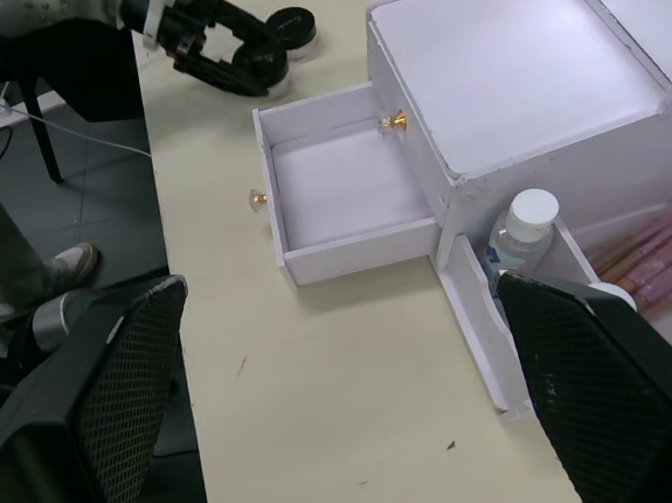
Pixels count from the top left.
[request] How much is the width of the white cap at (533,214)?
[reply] 0.022 m
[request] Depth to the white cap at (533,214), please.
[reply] 0.236 m
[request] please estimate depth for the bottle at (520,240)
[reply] 0.249 m
